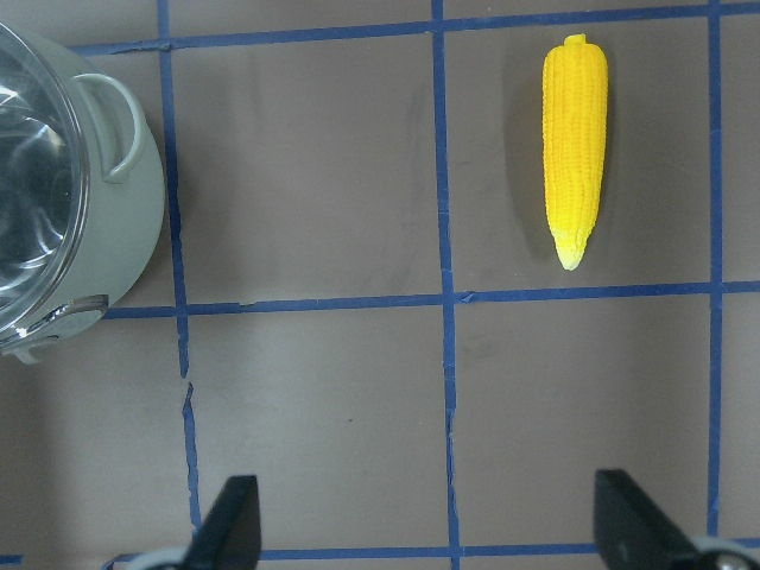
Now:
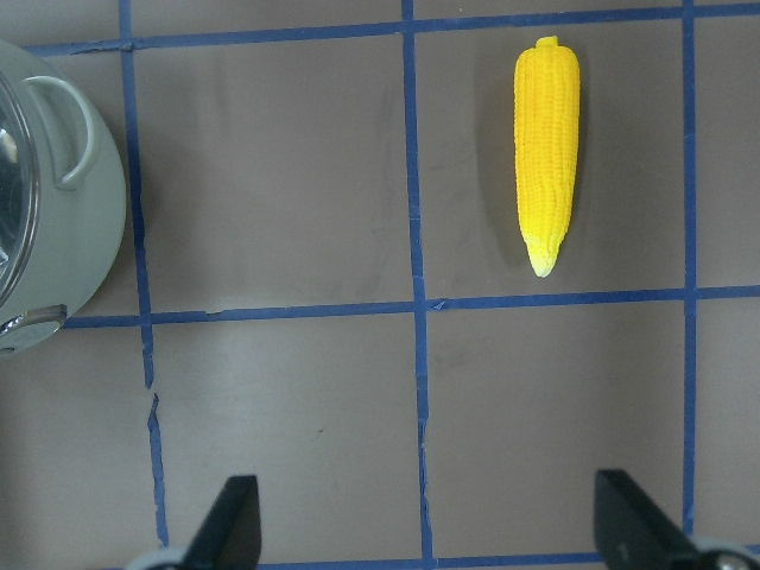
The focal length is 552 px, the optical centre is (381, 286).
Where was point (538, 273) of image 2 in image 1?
[566, 266]
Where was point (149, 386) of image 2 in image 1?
[183, 375]
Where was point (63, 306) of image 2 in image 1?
[105, 296]
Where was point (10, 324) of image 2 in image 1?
[57, 312]
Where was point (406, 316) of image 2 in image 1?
[435, 308]
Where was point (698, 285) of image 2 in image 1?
[724, 279]
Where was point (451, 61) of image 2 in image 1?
[480, 58]
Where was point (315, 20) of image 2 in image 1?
[347, 20]
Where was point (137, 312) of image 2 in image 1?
[173, 304]
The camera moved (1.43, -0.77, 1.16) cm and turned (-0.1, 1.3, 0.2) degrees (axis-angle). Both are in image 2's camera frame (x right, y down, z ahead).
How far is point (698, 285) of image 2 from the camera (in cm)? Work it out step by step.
Match in image 1: (724, 279)
Lens distortion: small
With the camera's turn undone = (724, 279) rotated by (0.1, -1.3, -0.2) degrees = (707, 277)
Disparity in x = 707 - 698 = 9 px, too small to triangulate
Depth ≈ 47.9 cm
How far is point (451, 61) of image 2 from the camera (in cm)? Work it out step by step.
Match in image 1: (480, 58)
Lens distortion: small
With the camera's turn undone = (480, 58) rotated by (0.1, -1.3, -0.2) degrees = (466, 57)
Disparity in x = 466 - 451 = 15 px
Pixels from centre = 466 - 381 = 85 px
Depth = (focal length × move right - pixels from centre × move ahead) / disparity = (552 × 1.43 - 85 × 1.16) / 15 = (789.36 - 98.6) / 15 = 690.76 / 15 = 46.1 cm
